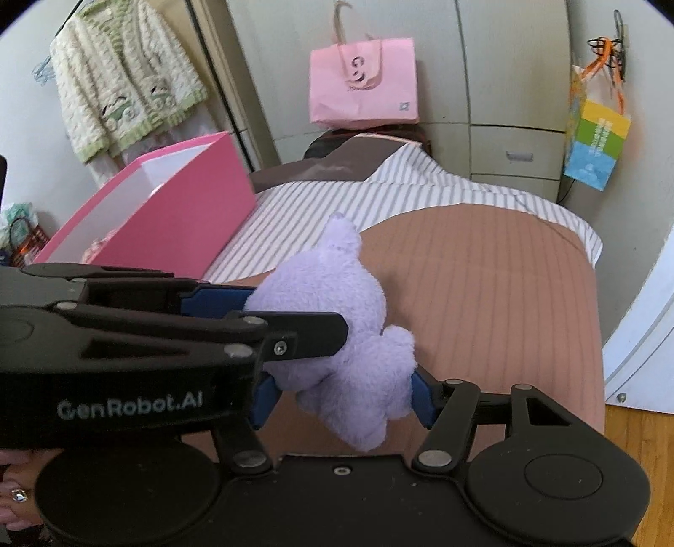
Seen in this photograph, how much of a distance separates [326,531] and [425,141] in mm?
941

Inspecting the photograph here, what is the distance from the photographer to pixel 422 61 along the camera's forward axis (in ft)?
2.327

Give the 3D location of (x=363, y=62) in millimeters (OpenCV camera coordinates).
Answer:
(62, -653, 689)

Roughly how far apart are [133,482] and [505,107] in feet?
3.579

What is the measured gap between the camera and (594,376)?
166 millimetres

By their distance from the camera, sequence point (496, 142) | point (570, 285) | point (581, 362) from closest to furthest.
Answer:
point (581, 362), point (570, 285), point (496, 142)

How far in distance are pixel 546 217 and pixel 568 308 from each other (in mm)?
128

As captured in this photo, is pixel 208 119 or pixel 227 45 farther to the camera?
pixel 208 119

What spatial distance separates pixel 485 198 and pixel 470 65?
0.715 meters

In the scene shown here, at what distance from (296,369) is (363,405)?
3.1 cm

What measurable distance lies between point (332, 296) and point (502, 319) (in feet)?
0.486

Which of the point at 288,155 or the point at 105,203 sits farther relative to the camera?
the point at 288,155

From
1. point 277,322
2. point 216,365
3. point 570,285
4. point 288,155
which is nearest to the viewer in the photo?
point 216,365

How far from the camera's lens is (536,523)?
0.033 m

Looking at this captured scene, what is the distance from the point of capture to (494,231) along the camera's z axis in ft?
0.906

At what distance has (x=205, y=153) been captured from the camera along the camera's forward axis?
0.934 ft

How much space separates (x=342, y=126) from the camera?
82.0cm

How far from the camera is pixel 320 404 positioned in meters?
0.129

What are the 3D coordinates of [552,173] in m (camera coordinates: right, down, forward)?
(0.738, -0.438, 0.858)

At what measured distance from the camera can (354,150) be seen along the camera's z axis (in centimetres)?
50.0

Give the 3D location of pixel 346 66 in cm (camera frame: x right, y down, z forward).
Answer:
(1.4, -65.5, 71.1)

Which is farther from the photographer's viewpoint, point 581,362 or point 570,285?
point 570,285

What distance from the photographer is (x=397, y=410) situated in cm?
12.5
